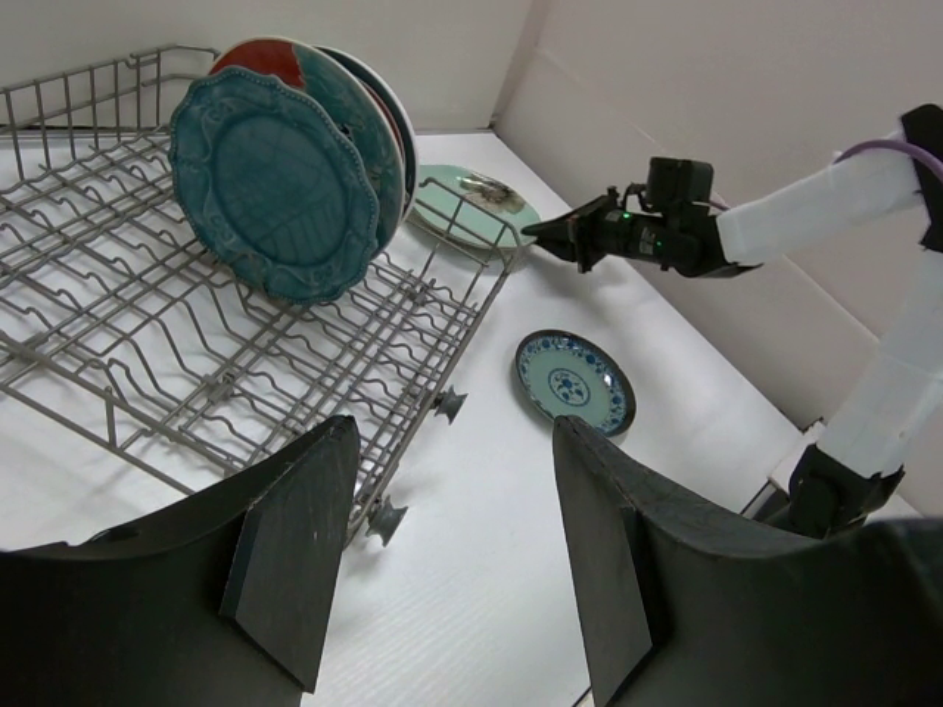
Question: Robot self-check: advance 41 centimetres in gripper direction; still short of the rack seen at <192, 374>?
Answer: No.

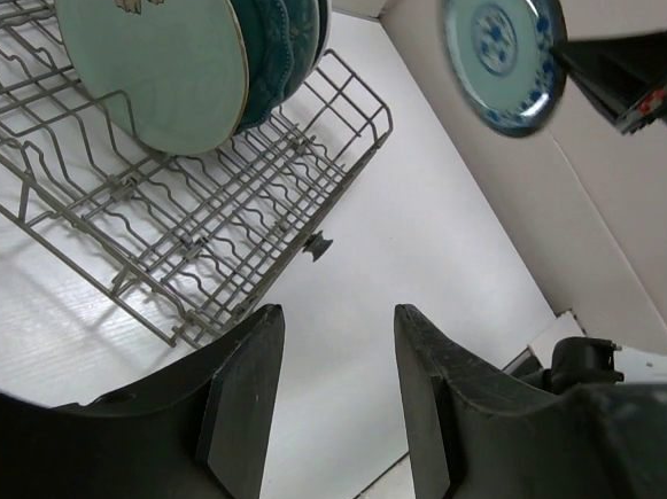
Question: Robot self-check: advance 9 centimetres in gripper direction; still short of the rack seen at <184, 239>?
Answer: Yes.

